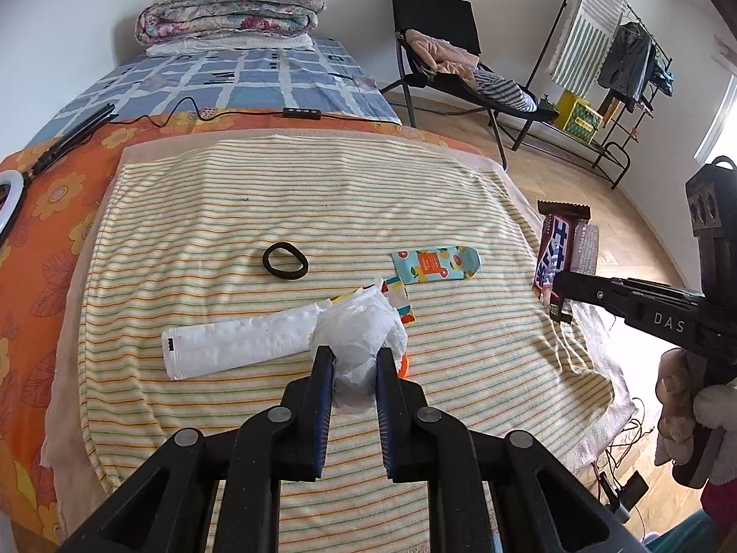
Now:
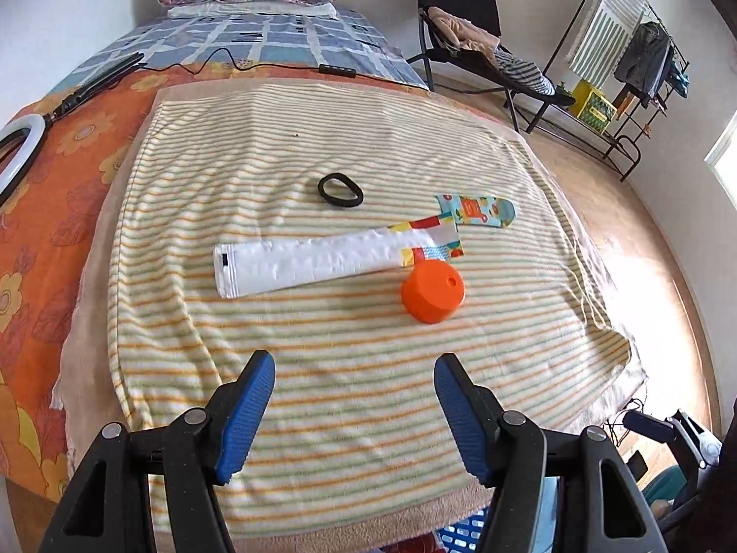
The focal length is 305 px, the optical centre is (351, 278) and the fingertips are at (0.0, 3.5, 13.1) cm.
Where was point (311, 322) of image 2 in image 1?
[251, 402]
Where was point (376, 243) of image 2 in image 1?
[316, 320]
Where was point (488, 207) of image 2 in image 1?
[449, 259]
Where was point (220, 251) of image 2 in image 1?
[167, 336]
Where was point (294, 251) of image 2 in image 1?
[234, 334]
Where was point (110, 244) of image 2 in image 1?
[78, 322]
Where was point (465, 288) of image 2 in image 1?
[413, 357]
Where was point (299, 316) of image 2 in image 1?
[241, 397]
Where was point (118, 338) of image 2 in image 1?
[87, 412]
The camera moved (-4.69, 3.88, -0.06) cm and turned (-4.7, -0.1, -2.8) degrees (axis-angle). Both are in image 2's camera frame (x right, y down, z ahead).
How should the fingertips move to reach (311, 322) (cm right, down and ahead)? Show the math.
Same point in image 1: (251, 402)
Lens distortion: too large to triangulate
Depth: about 20.1 cm
Right of the camera = (x - centre x) * depth / focal length = (311 - 351) * 20.1 / 305 = -2.6 cm
Down from the camera = (y - centre y) * depth / focal length = (322 - 278) * 20.1 / 305 = 2.9 cm
From the fingertips = (right, down, depth) - fingertips = (-2.6, 2.9, 20.1) - (0.0, 3.5, 13.1) = (-2.6, -0.6, 7.0) cm
Between the fingers? no
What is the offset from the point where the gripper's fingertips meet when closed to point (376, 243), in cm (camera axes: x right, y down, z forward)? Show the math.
Same point in image 1: (316, 320)
Lens distortion: small
Without the rotation = (316, 320) rotated by (4.7, 0.1, 2.8) degrees = (315, 293)
Shift in x = 315 - 376 = -61 px
Pixels from centre = 315 - 351 = -36 px
Depth = (focal length * move right - pixels from centre * move ahead) / shift = (305 * (-4.69) - (-36) * (-0.06)) / (-61) = (-1430.45 - 2.16) / (-61) = -1432.61 / (-61) = 23.5 cm
Right of the camera = (x - centre x) * depth / focal length = (376 - 351) * 23.5 / 305 = 1.9 cm
Down from the camera = (y - centre y) * depth / focal length = (243 - 278) * 23.5 / 305 = -2.7 cm
From the fingertips = (right, down, depth) - fingertips = (1.9, -2.7, 23.5) - (0.0, 3.5, 13.1) = (1.9, -6.2, 10.4) cm
Between the fingers? no
